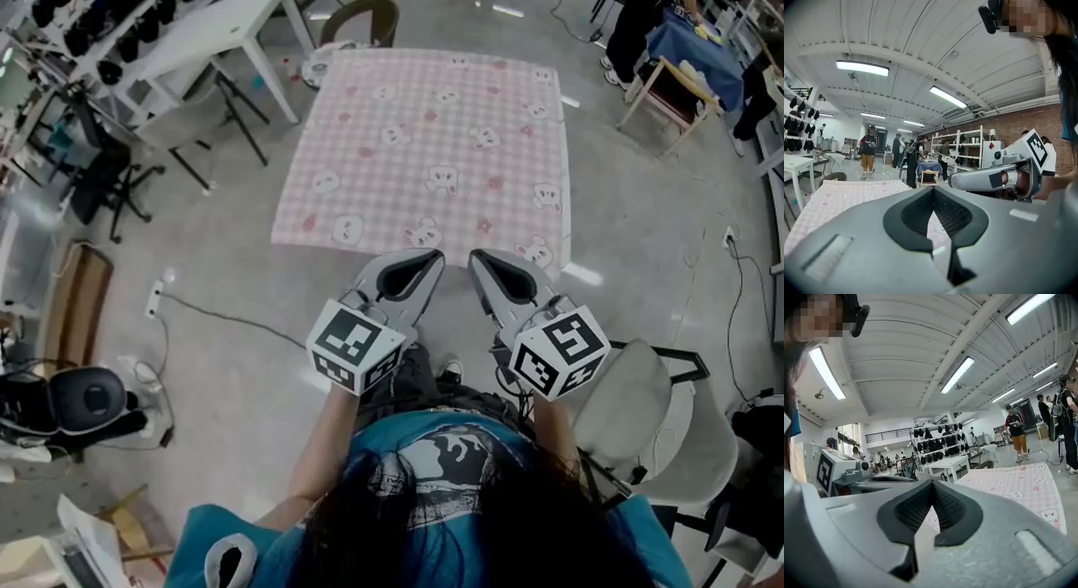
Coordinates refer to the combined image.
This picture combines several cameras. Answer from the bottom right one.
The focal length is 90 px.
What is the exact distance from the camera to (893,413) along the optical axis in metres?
2.92

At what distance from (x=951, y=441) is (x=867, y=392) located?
2.90 metres

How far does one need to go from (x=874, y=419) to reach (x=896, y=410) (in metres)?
0.83

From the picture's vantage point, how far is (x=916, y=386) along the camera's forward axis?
2119 mm

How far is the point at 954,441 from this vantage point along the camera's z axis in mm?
3083

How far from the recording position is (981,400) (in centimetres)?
375.8

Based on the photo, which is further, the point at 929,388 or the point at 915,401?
the point at 915,401

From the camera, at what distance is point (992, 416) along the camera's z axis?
166.87 inches

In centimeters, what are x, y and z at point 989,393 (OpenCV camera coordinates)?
(253.6, -204.9, 305.8)

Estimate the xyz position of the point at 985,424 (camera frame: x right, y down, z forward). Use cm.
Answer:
(309.2, -95.0, 442.2)

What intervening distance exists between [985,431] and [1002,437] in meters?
1.17

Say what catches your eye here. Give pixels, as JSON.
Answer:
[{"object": "cloth", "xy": [1018, 486]}]

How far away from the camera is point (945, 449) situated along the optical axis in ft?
9.33

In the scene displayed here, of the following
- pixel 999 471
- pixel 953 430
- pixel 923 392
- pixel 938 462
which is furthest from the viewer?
pixel 953 430

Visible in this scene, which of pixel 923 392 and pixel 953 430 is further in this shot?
pixel 953 430

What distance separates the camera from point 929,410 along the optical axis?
3.44 m

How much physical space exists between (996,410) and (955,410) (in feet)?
8.50

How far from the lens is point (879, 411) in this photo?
2.67 m
